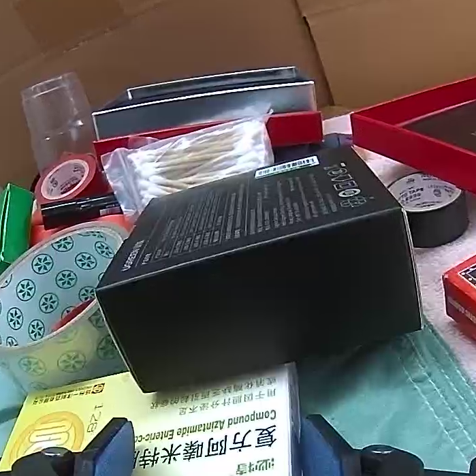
Reading the photo right to left like a line of Arabic text, do you come to the patterned tape roll before or after the photo's centre? After
Going by the picture, should the patterned tape roll be shifted right or left to make it more off-centre? Left
